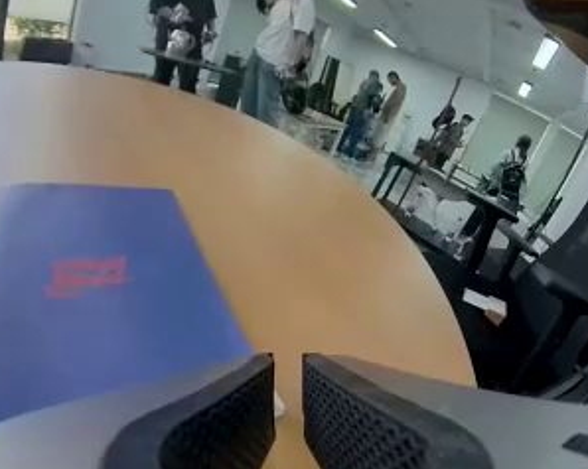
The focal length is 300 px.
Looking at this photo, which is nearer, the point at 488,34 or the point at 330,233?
the point at 330,233

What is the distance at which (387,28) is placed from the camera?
15.521ft

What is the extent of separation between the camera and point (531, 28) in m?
2.272

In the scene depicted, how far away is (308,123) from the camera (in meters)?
2.619

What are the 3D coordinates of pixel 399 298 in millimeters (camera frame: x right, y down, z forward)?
(95, 59, 260)

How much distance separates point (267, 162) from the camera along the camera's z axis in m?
0.405

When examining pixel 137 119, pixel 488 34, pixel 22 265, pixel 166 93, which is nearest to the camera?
pixel 22 265

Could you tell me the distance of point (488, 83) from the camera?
15.912 feet

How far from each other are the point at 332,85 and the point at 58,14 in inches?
208.65

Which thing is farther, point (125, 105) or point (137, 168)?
point (125, 105)

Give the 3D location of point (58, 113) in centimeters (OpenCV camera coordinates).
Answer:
(-30.3, -15.2, 30.4)

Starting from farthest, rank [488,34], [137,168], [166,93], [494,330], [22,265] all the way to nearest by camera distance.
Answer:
[488,34]
[494,330]
[166,93]
[137,168]
[22,265]

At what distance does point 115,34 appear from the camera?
2.877 m

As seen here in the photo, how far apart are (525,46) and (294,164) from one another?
4.296m

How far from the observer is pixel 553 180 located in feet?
14.786

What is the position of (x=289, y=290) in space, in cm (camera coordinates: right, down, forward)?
(-0.4, 4.2, 22.1)

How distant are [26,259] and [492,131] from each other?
22.314 feet

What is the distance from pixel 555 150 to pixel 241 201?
6556mm

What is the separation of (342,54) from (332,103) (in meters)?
1.135

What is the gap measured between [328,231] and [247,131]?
0.278 m

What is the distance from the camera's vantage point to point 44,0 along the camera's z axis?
2.154 metres

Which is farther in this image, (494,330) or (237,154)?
(494,330)

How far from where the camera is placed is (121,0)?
8.737 ft
